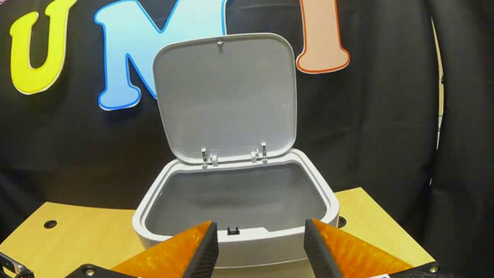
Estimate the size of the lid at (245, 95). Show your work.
Real size ≈ 18.0 cm
Opposite edges: (158, 106), (295, 90)
Size in the image = √((295 − 158)² + (106 − 90)²) = 138 px
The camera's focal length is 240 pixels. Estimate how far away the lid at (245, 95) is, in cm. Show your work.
Distance from the camera = focal length × real size ÷ size in the image = 240 × 18.0 ÷ 138 = 31.3 cm
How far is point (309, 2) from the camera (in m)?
0.499
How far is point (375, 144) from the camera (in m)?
0.606
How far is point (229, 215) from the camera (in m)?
0.350
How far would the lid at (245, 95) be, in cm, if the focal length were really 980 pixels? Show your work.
Distance from the camera = focal length × real size ÷ size in the image = 980 × 18.0 ÷ 138 = 127.8 cm
